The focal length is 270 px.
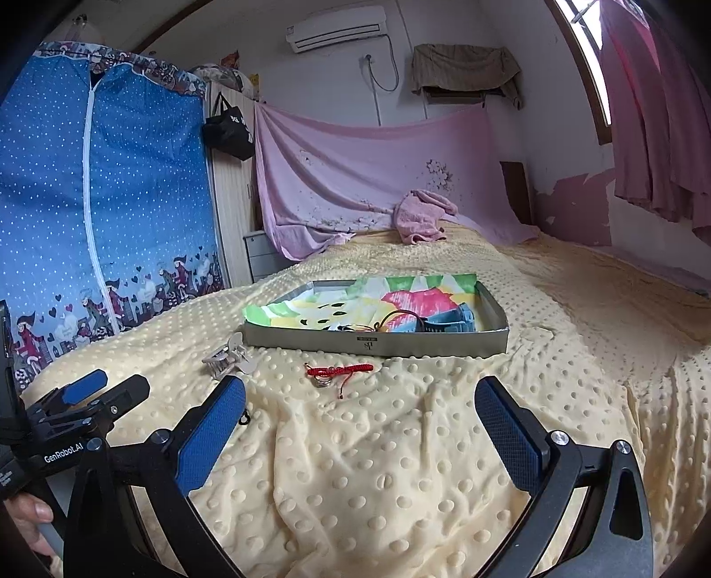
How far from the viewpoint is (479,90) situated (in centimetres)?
134.8

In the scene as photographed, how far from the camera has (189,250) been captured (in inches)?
40.92

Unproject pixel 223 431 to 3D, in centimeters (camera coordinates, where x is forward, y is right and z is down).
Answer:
(8.2, -4.9, 4.8)

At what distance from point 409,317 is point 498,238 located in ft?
4.076

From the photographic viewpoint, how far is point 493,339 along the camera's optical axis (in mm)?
271

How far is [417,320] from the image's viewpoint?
0.350m

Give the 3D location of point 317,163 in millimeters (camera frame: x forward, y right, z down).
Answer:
(1683, -269, -926)

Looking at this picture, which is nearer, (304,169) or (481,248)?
(481,248)

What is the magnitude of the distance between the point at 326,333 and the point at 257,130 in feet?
6.382

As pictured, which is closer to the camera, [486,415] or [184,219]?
[486,415]

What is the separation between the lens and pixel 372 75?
1524 mm

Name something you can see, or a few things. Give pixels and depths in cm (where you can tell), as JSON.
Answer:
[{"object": "red cord bracelet", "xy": [339, 371]}, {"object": "tray", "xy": [378, 344], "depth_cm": 30.6}]

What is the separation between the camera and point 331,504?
0.138m

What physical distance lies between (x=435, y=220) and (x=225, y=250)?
1160 mm

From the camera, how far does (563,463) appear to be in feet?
0.155

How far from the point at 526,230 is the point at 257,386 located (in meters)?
1.644

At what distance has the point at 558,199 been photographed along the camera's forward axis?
1205 mm

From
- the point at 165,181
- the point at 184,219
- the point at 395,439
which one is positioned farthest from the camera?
the point at 184,219
